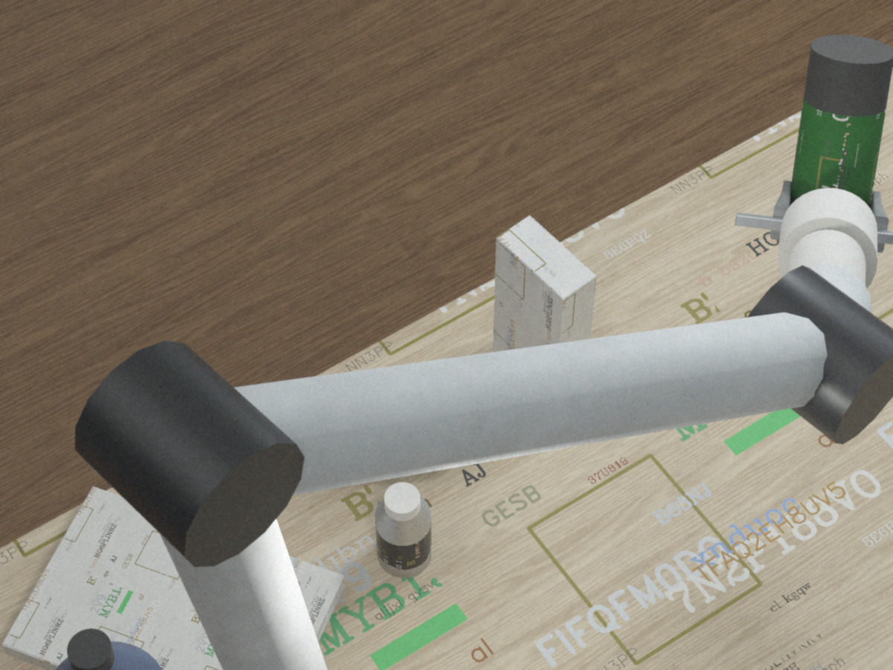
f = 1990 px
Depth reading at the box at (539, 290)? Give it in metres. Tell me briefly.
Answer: Roughly 1.69 m from the viewpoint.
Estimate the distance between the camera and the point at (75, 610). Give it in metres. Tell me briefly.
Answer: It's about 1.68 m away.
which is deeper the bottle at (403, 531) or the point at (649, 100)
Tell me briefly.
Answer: It's the point at (649, 100).
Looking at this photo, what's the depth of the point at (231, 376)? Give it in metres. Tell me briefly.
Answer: 2.84 m from the camera.
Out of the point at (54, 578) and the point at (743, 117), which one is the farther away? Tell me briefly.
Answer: I think the point at (743, 117).
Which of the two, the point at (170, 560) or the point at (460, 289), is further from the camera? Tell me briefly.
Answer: That's the point at (460, 289).
